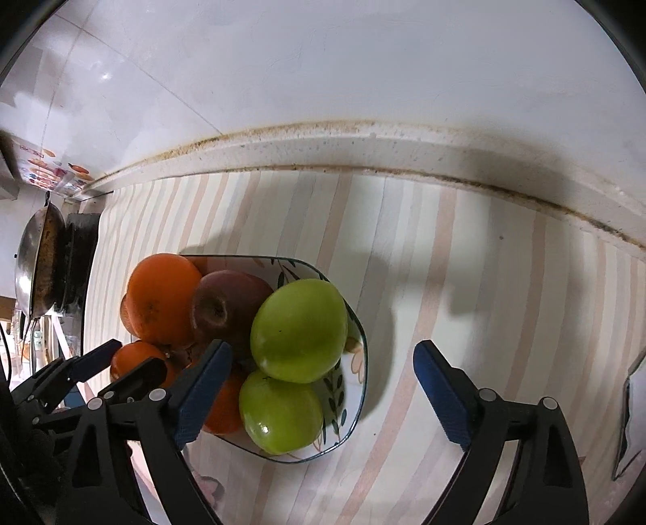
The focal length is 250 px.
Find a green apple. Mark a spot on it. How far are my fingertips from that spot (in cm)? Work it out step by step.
Where the fingertips would meet: pixel (323, 343), depth ≈ 12.9 cm
Green apple: pixel (299, 328), depth ≈ 11.7 cm
Ahead = object depth − fingertip depth = 11.7 − 12.9 = -1.2 cm
Right of the fingertips ≈ -1.2 cm
Down from the fingertips ≈ -1.1 cm
Straight-line distance = √(ahead² + right² + down²) = √((-1.2)² + (-1.2)² + (-1.1)²) = 2.0 cm
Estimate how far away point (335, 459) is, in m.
0.157
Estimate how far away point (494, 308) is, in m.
0.140
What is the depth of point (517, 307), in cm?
13.4
